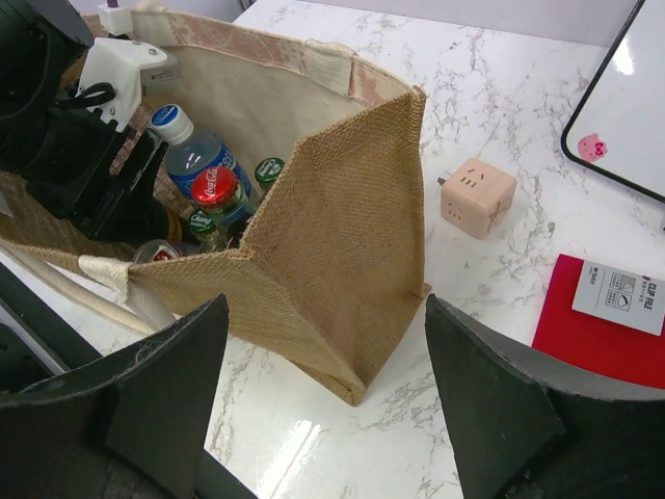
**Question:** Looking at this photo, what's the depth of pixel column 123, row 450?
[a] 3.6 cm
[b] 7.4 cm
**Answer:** b

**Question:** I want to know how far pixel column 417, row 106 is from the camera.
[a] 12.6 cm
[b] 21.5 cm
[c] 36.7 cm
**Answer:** b

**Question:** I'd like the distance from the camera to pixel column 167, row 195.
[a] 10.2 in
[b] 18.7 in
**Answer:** b

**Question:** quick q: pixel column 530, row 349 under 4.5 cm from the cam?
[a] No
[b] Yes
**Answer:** a

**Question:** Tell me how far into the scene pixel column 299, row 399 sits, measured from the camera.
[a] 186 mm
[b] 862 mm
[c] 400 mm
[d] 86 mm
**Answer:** c

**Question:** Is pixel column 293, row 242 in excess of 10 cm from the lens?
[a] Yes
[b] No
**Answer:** a

